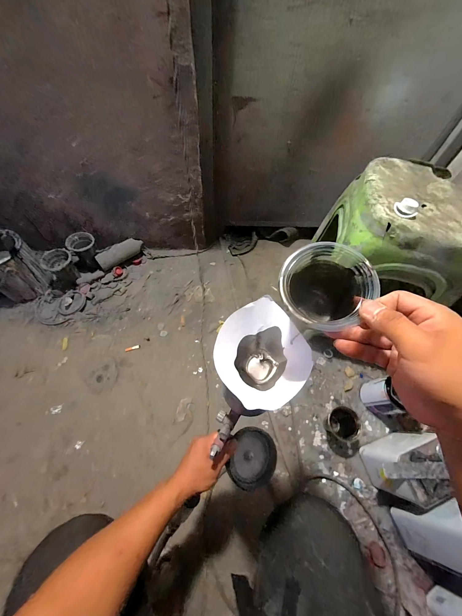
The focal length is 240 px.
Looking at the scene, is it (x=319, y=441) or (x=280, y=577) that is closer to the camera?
(x=280, y=577)

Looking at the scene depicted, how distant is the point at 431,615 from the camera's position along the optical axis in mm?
565

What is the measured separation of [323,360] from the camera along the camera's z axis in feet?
2.779

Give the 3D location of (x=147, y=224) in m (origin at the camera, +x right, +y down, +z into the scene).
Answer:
(-0.340, -0.340, 0.961)

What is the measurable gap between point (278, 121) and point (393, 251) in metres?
0.613

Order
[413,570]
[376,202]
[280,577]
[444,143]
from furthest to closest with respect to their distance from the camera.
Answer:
[444,143] → [413,570] → [376,202] → [280,577]

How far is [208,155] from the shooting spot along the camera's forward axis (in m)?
0.800

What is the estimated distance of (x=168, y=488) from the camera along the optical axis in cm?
37.1

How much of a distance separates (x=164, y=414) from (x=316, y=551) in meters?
0.497

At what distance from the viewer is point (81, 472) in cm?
64.6

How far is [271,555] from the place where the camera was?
379 mm

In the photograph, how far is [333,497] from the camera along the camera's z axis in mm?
649

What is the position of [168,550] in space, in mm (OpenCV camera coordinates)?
(-151, 585, 570)

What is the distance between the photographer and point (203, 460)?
397mm

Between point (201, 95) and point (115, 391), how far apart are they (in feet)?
2.963

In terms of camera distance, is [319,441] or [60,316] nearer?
[319,441]

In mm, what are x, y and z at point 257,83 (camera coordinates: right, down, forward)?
(77, -660, 695)

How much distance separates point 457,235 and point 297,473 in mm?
701

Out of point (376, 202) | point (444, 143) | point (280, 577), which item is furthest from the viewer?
point (444, 143)

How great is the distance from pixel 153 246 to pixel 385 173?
855 mm

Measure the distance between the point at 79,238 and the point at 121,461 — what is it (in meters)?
0.786

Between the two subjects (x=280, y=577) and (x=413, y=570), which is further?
(x=413, y=570)

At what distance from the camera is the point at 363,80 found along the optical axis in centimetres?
71.8
